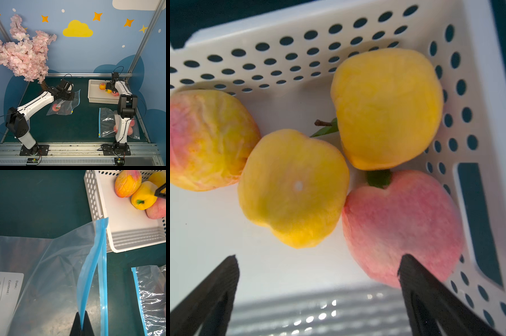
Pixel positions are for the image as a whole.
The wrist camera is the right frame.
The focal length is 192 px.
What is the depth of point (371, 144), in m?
0.118
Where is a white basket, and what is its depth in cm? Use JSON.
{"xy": [249, 59], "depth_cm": 12.4}
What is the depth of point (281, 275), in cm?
17.8
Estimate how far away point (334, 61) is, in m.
0.144
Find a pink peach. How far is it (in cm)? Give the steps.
Location: (402, 225)
Edge pixels: (344, 237), (461, 217)
Span in the image = sqrt((461 - 344)**2 + (237 - 217)**2) = 119 px
Physical span ~ 7.3 cm
Distance from the camera = focal length * physical span / span in the image = 192 * 7.3 / 119 = 11.8 cm
